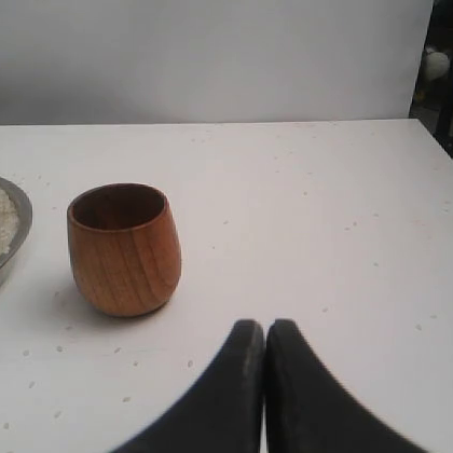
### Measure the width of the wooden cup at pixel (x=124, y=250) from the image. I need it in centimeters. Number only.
7.3

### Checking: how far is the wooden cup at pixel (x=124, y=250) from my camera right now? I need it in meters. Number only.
0.339

